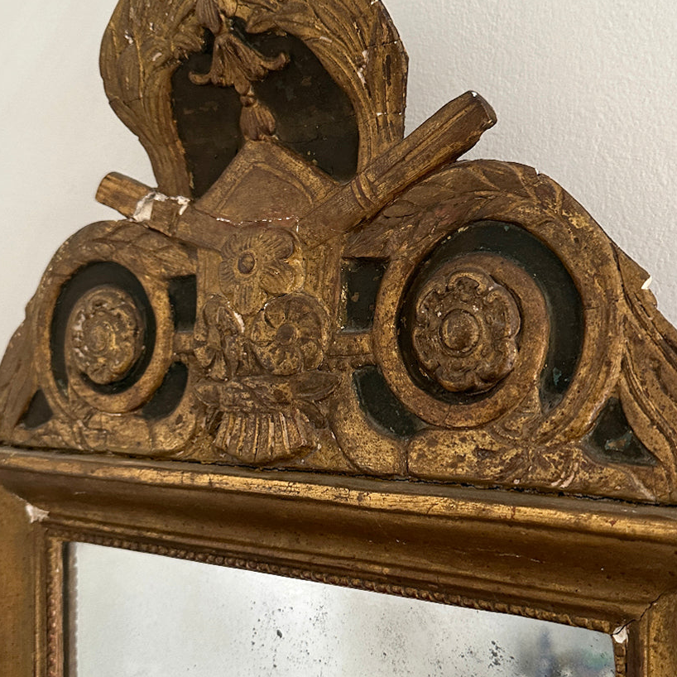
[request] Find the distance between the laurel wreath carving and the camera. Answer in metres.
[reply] 0.454 meters.
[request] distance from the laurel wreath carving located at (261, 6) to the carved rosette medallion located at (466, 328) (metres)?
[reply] 0.148 meters.
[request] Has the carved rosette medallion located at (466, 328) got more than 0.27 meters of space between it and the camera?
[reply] Yes.
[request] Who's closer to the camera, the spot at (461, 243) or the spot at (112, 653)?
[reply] The spot at (461, 243).
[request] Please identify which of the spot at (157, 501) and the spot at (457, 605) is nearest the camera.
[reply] The spot at (457, 605).
